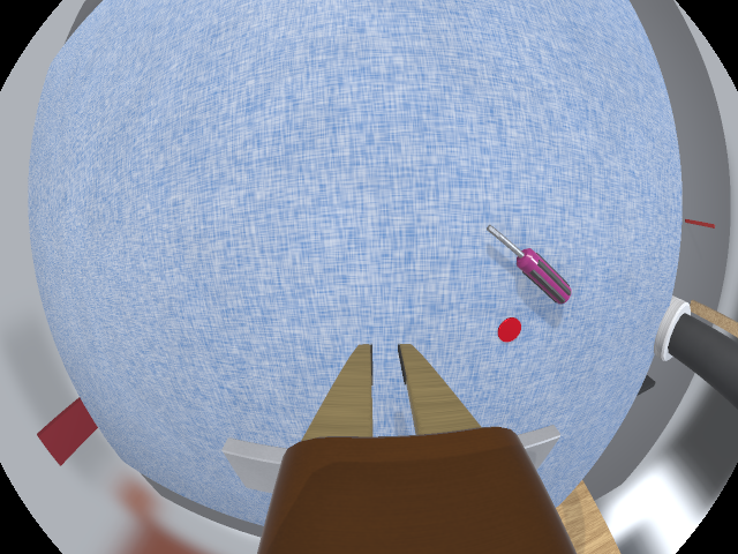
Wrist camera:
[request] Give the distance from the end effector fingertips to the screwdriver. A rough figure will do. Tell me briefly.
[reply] Roughly 120 millimetres.
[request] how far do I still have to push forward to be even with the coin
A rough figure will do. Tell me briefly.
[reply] Estimated 44 millimetres.
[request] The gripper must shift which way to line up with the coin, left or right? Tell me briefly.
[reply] Right, as far as I can tell.
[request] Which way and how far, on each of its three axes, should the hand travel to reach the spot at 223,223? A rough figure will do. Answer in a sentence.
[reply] Move the gripper 121 millimetres to the left, 65 millimetres up and 62 millimetres forward.
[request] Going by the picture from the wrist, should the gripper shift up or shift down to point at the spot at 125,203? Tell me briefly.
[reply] Up, in its own frame.
